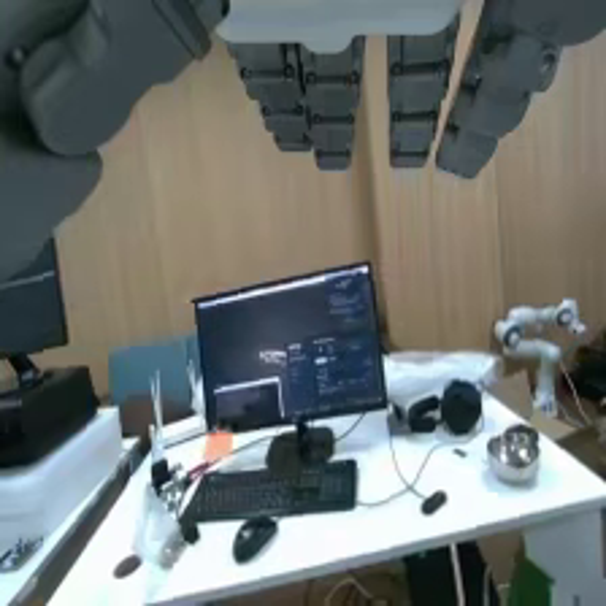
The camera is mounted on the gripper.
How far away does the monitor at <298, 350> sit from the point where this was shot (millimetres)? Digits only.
1111

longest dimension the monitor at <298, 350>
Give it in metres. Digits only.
0.54

